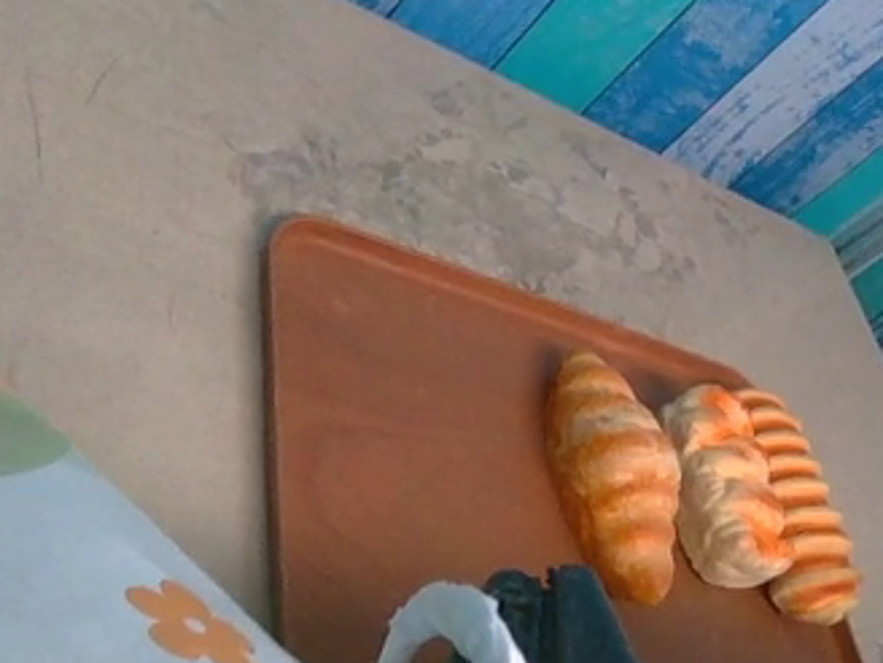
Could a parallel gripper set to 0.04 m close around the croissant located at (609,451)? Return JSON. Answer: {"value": false}
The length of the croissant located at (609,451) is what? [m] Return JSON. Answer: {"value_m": 0.136}
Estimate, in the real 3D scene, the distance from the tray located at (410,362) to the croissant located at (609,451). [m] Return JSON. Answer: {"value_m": 0.107}
